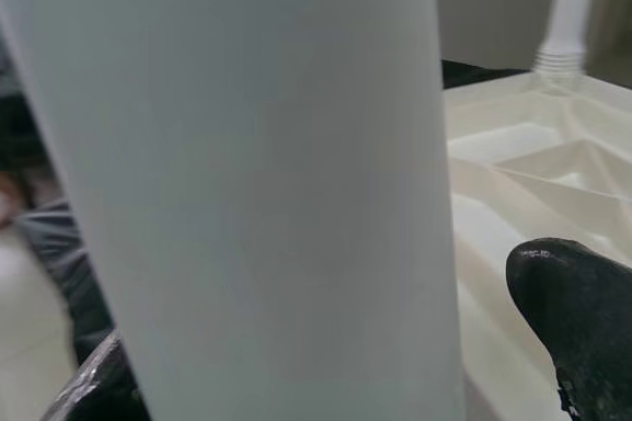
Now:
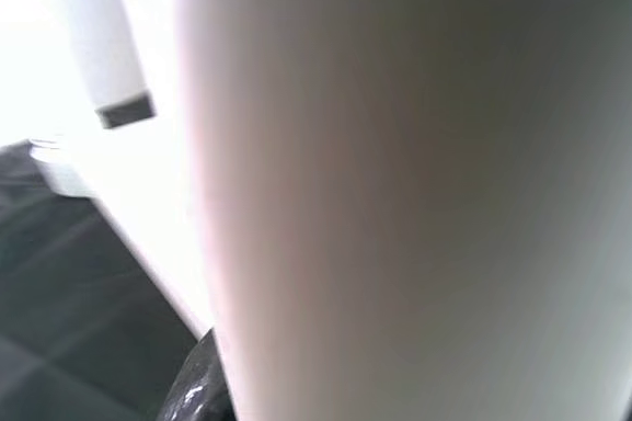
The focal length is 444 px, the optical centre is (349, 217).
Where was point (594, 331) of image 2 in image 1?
out of view
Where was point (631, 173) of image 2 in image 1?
out of view
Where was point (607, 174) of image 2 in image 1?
out of view
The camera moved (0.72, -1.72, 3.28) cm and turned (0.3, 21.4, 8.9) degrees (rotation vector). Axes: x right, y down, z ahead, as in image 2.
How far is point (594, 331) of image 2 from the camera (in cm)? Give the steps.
In image 1: out of view, so can't triangulate
Estimated depth ≈ 5.4 cm
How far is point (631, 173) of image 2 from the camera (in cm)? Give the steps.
In image 1: out of view, so can't triangulate
Estimated depth ≈ 4.6 cm
